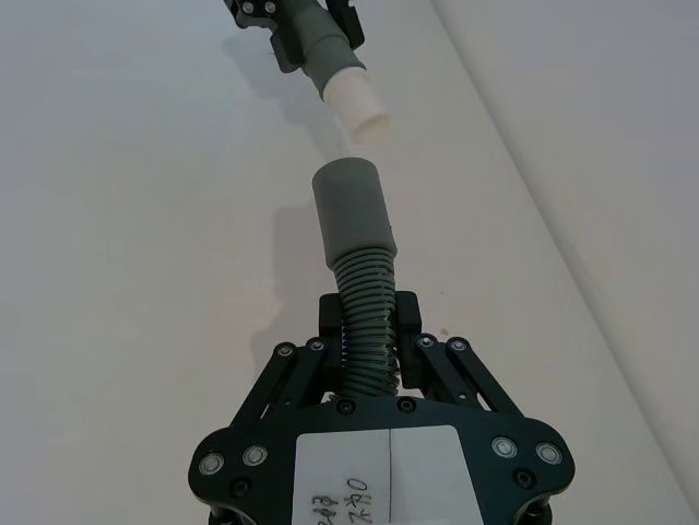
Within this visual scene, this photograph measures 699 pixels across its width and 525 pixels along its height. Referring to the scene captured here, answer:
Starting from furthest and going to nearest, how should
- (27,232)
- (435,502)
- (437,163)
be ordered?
(437,163) > (27,232) > (435,502)

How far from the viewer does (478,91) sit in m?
0.42

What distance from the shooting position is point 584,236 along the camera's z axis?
37.7cm

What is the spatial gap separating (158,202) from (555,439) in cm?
26.4

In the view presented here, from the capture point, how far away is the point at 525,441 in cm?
10.3

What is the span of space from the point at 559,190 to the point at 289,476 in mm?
390

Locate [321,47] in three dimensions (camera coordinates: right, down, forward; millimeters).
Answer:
(-12, -98, 195)

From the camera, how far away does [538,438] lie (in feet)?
0.34

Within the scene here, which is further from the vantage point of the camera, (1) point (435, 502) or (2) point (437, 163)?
(2) point (437, 163)

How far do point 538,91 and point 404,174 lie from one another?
17.5 centimetres

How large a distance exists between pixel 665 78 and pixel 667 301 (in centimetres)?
17.9

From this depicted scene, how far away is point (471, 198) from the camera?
35.1cm

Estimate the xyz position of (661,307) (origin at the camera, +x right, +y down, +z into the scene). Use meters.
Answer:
(0.269, 0.039, 0.365)

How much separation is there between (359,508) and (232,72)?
0.33m

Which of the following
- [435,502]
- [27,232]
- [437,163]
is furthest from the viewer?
[437,163]

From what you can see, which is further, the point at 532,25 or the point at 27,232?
the point at 532,25

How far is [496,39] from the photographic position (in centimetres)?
42.1

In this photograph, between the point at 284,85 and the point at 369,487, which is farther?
the point at 284,85

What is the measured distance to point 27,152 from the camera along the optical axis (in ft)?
0.91

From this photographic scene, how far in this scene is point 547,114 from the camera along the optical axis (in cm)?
40.3

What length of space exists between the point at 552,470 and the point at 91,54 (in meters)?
0.38

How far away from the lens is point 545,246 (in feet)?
1.15

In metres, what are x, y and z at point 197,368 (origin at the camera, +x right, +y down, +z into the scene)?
(-0.086, 0.061, 0.247)
